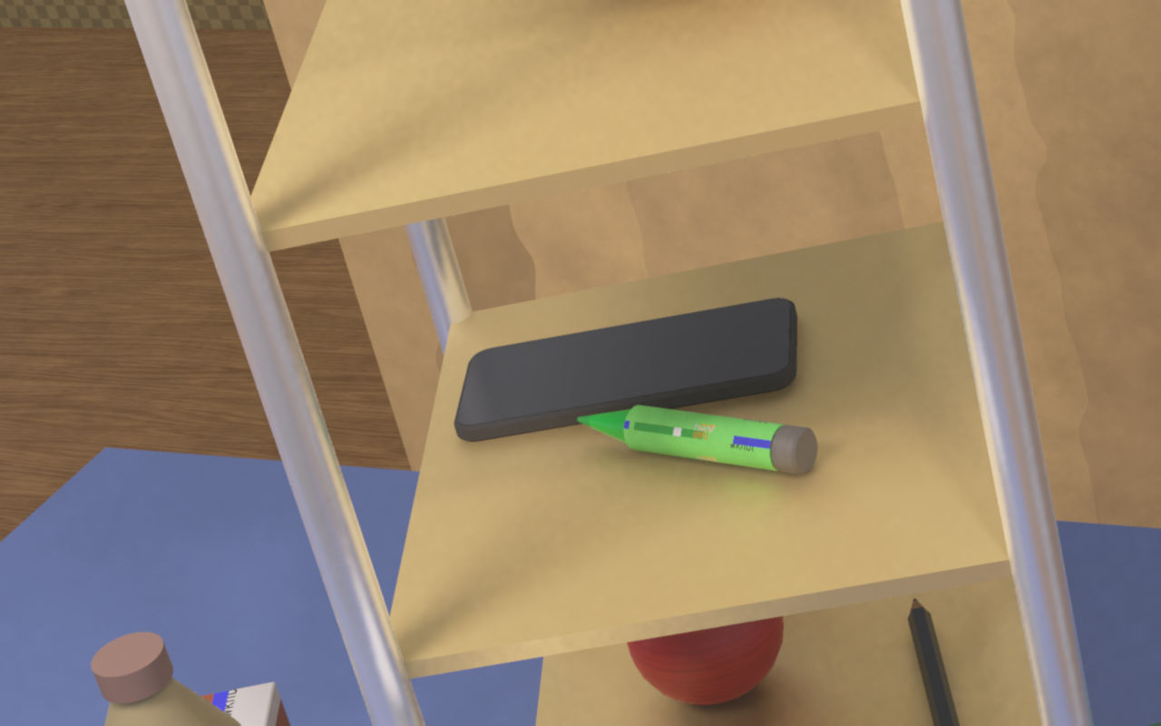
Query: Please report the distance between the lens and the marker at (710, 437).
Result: 102.3 cm
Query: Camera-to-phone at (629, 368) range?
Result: 110.2 cm
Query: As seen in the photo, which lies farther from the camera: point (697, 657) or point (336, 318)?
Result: point (336, 318)
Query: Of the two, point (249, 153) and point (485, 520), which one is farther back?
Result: point (249, 153)
